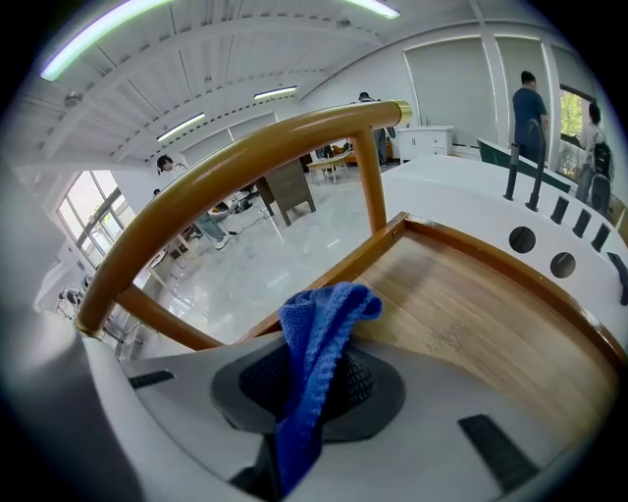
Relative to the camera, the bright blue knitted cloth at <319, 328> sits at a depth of 75 mm.
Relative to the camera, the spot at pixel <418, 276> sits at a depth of 118 mm.
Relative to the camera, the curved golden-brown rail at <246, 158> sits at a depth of 73 mm.
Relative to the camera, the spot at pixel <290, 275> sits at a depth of 1222 mm.
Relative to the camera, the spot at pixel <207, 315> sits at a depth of 1194 mm.
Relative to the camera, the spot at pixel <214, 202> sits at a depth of 79 mm.
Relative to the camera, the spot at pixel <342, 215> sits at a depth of 1692 mm.
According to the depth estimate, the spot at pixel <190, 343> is 105 mm from the camera.
